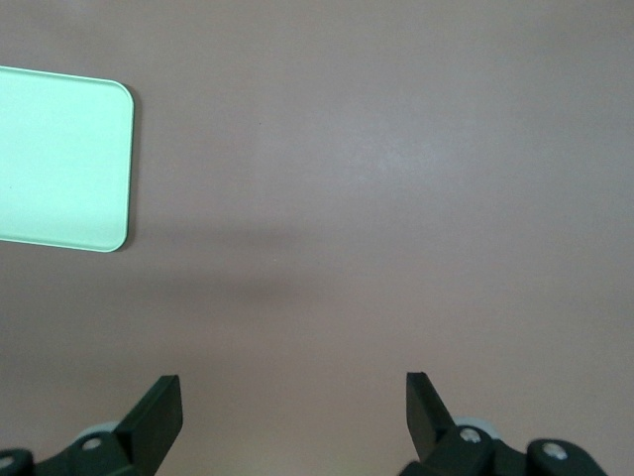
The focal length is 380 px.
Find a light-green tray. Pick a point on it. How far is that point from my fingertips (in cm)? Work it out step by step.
Where the fingertips would meet: at (294, 379), depth: about 16.4 cm
Light-green tray: at (64, 124), depth: about 59.2 cm
Ahead = object depth - fingertip depth = 59.2 - 16.4 = 42.8 cm
Right of the fingertips: about -38.6 cm
Down from the fingertips: about -23.9 cm
Straight-line distance = sqrt(ahead^2 + right^2 + down^2) = sqrt(42.8^2 + (-38.6)^2 + (-23.9)^2) = 62.4 cm
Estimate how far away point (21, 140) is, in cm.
59.5
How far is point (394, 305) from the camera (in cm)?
63.4
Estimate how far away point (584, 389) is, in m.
0.653
